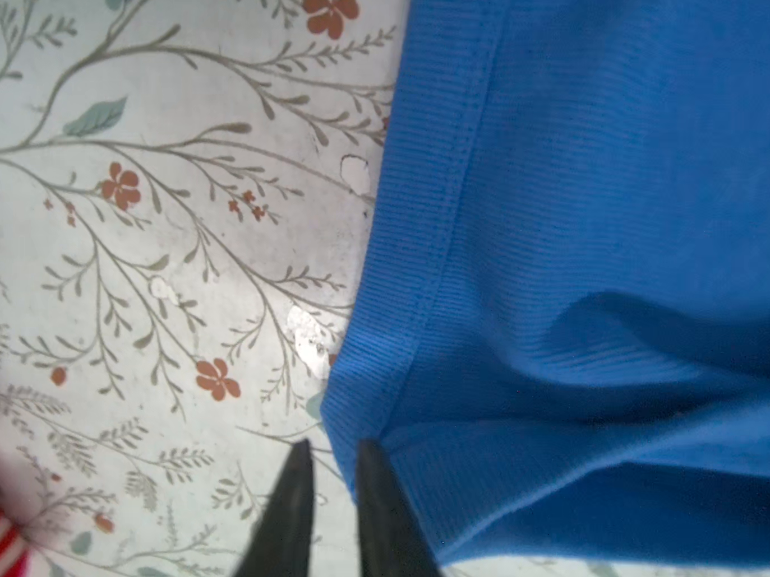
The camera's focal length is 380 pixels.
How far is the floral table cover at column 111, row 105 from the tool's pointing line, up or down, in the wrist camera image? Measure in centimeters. 7.1 centimetres up
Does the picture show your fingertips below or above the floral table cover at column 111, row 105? below
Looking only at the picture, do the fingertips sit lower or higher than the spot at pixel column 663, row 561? higher
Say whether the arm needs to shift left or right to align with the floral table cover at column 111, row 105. left
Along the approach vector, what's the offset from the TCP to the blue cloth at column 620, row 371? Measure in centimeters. approx. 1.6 centimetres
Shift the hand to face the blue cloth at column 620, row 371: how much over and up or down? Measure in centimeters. 7.8 centimetres to the right; 1.3 centimetres up
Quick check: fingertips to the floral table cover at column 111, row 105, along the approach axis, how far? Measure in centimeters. approx. 7.2 centimetres
